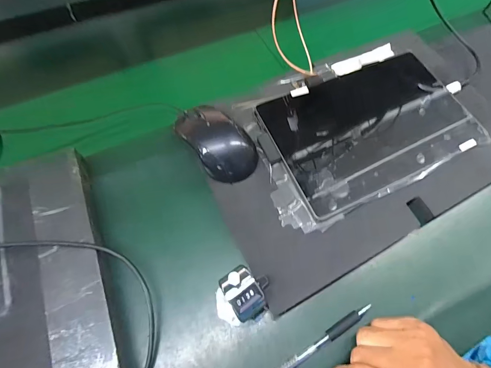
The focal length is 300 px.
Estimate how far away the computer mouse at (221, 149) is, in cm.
35.0
